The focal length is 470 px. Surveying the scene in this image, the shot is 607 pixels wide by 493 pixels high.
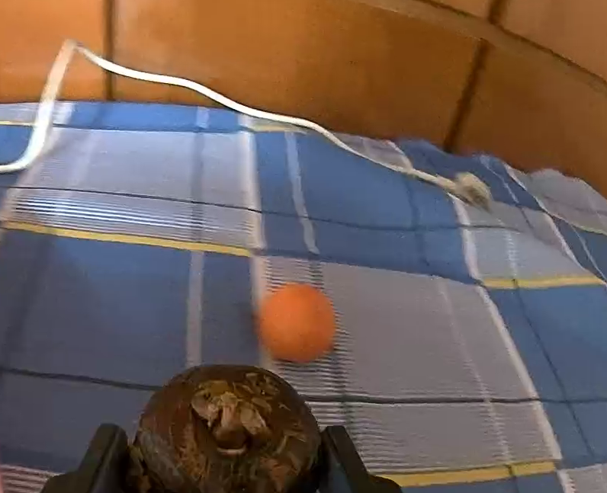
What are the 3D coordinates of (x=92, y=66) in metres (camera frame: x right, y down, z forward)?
(-0.202, -0.189, 0.414)

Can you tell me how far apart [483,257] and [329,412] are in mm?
202

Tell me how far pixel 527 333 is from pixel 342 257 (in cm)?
14.9

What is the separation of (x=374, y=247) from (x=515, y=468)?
0.181 meters

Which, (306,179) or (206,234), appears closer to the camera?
(206,234)

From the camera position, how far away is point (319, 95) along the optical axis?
0.480m

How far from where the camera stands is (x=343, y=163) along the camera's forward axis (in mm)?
388

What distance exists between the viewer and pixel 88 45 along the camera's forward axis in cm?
40.1

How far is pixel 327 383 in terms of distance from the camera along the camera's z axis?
0.234m

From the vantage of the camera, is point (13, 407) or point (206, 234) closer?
point (13, 407)

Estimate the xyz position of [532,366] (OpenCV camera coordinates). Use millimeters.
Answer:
(161, 75, 288)

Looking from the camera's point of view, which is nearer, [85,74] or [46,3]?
[46,3]

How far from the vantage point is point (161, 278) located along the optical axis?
0.260 m

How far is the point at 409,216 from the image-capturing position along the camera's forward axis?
367 millimetres

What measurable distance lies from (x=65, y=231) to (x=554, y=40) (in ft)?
1.806

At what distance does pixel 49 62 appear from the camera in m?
0.400

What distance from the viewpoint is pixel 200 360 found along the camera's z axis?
224mm

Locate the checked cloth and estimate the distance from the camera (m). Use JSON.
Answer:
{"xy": [453, 390], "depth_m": 0.253}
